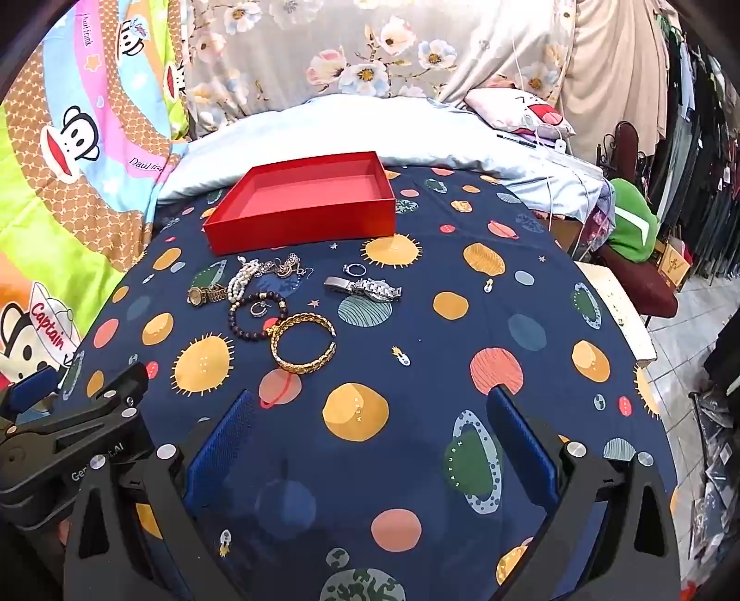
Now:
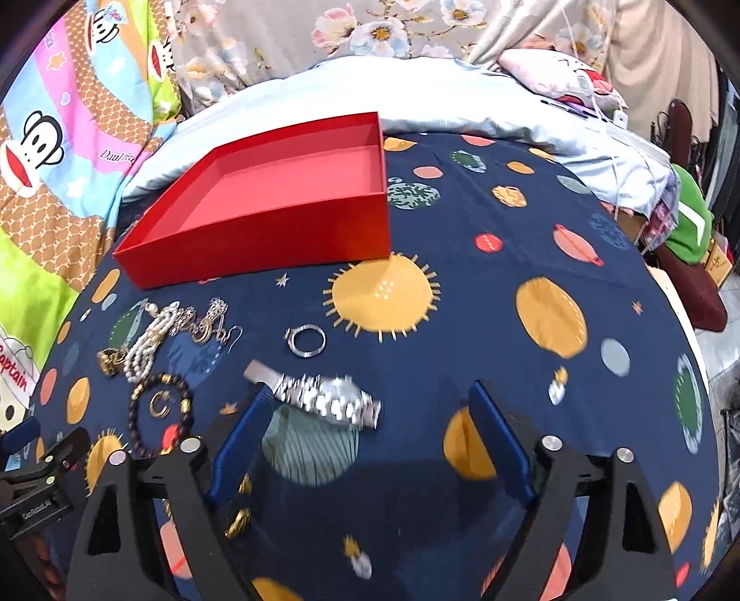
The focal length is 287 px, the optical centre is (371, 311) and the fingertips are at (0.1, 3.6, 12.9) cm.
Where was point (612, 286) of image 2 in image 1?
[524, 248]
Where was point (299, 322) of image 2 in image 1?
[350, 262]
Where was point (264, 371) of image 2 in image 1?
[338, 279]
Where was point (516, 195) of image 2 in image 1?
[466, 205]
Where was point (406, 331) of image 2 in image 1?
[407, 264]
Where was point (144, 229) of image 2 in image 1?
[220, 213]
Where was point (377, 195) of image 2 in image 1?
[388, 200]
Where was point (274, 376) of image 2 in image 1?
[345, 281]
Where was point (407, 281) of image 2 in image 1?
[405, 245]
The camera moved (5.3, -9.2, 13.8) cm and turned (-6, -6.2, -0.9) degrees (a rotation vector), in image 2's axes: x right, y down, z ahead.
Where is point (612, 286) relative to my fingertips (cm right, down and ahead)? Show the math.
Match in image 1: (524, 248)
Lens distortion: too large to triangulate
Depth ≈ 15.9 cm
Right of the camera ≈ 18.1 cm
Down from the camera ≈ -1.8 cm
From the fingertips = (right, down, depth) − fingertips = (18.1, -1.8, 15.9) − (0.1, 3.6, 12.9) = (18.0, -5.4, 3.0) cm
Would the fingertips close on that exact spot? no
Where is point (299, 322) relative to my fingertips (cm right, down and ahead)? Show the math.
Match in image 1: (350, 262)
Lens distortion: small
Without the rotation = (350, 262) rotated by (6, 6.2, 0.9) degrees = (382, 230)
Parallax in y = 230 − 322 = -92 px
Pixels from centre = 230 − 311 = -81 px
Depth = (focal length × move down − pixels from centre × move ahead) / parallax = (287 × (-9.2) − (-81) × 13.8) / (-92) = (-2640.4 − (-1117.8)) / (-92) = -1522.6 / (-92) = 16.6 cm
Right of the camera = (x − centre x) × depth / focal length = (299 − 371) × 16.6 / 287 = -4.2 cm
Down from the camera = (y − centre y) × depth / focal length = (322 − 311) × 16.6 / 287 = 0.6 cm
From the fingertips = (right, down, depth) − fingertips = (-4.2, 0.6, 16.6) − (0.1, 3.6, 12.9) = (-4.3, -3.0, 3.7) cm
Would the fingertips close on that exact spot? no
